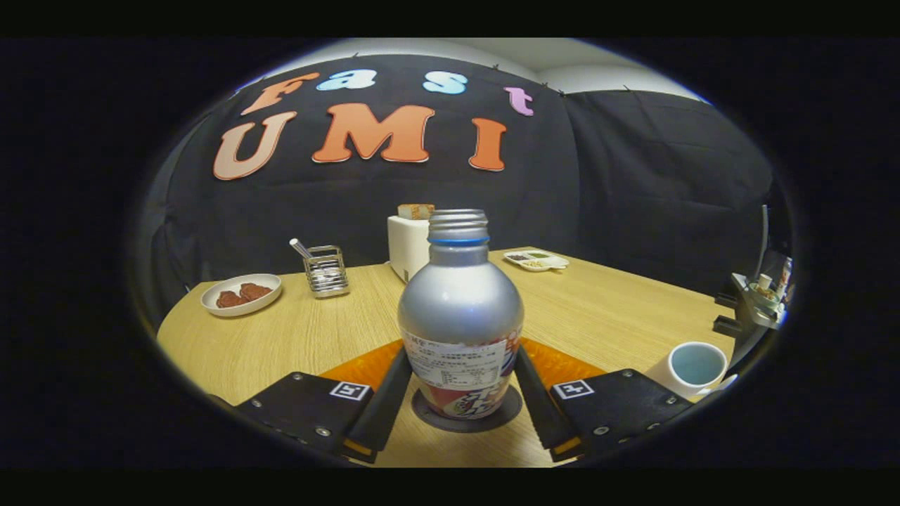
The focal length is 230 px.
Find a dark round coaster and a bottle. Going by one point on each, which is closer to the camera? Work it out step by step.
Dark round coaster: at (458, 426), depth ≈ 12.0 cm
Bottle: at (460, 311), depth ≈ 9.1 cm
Depths: 9.1 < 12.0
Answer: bottle
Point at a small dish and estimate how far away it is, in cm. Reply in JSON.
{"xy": [267, 280], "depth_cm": 33.1}
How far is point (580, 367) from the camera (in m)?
0.089
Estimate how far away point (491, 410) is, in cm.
12.0
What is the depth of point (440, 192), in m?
0.559
